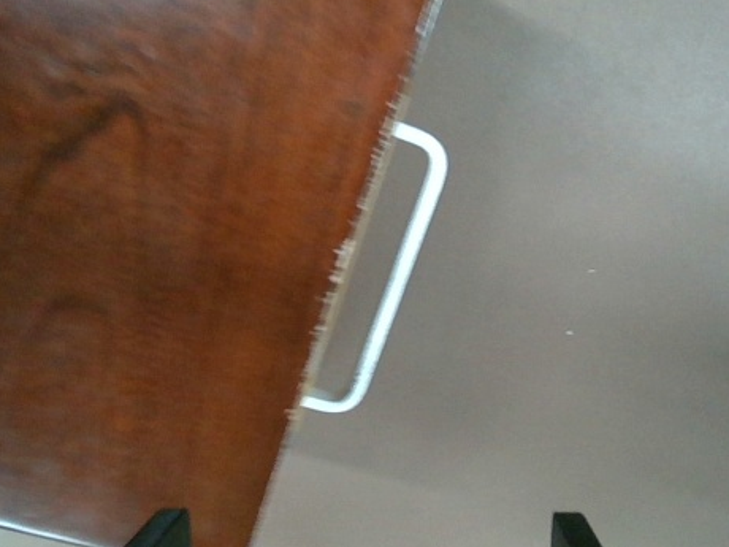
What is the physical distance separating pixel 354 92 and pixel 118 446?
0.200 meters

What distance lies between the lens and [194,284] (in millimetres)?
273

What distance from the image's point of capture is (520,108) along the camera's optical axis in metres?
0.449

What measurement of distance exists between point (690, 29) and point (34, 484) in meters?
0.497

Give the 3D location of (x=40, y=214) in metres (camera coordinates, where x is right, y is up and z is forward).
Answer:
(-0.134, 0.024, 0.266)

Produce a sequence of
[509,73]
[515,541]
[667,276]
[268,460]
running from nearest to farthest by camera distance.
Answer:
[268,460], [509,73], [667,276], [515,541]

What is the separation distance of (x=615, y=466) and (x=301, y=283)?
41.2 centimetres

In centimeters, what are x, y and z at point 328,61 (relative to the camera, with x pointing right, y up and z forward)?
(-1.3, 8.1, 24.3)

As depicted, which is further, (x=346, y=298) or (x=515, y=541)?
(x=515, y=541)

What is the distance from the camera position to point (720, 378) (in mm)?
510

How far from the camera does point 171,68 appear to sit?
246 mm

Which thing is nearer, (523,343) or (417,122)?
(417,122)

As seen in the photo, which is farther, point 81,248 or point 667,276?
point 667,276

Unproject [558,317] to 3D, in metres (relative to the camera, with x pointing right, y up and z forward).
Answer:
(0.161, -0.037, 0.498)

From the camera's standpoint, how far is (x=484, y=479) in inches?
21.64

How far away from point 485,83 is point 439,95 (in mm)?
34

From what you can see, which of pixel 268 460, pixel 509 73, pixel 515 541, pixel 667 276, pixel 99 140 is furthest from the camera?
pixel 515 541

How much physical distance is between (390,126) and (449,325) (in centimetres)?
27.8

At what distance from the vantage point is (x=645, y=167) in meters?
0.458

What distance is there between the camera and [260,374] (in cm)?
28.6

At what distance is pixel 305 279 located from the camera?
271mm

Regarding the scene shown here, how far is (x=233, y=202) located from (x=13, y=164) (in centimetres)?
8.8

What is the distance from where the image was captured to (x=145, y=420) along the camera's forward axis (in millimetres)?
296
